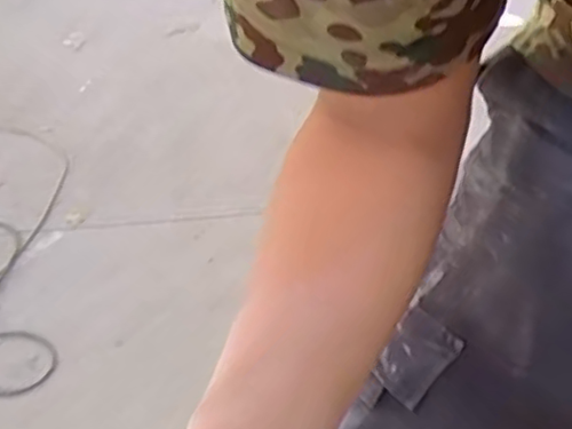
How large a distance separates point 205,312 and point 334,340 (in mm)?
1044

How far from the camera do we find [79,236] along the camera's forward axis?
1556mm

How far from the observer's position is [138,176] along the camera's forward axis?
5.794 feet

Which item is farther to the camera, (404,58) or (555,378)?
(555,378)

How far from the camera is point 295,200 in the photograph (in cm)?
37.2

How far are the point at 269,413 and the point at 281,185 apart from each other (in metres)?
0.121

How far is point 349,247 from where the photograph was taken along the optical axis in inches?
13.97

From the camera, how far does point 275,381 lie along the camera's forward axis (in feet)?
1.095

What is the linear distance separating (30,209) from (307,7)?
4.730 ft

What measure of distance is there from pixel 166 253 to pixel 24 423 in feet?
1.665

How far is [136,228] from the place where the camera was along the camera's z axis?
162.2 centimetres

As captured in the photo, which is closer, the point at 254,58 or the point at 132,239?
the point at 254,58

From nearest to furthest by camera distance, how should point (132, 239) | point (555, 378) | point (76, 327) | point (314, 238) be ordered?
point (314, 238) < point (555, 378) < point (76, 327) < point (132, 239)

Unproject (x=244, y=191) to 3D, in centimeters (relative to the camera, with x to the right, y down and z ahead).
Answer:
(-10.4, -5.7, 176.1)

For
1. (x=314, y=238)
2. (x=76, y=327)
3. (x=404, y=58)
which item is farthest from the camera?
(x=76, y=327)

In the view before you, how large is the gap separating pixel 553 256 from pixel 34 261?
1218mm

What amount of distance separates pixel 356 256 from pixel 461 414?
0.833 feet

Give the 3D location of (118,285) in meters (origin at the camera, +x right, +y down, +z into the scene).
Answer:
(-0.351, 0.149, 1.478)

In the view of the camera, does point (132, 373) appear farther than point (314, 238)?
Yes

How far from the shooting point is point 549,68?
1.585ft

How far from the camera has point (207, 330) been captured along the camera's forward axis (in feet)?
4.389

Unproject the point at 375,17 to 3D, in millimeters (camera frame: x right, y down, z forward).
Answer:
(37, -82, 299)

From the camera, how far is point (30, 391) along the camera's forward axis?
123.4 cm
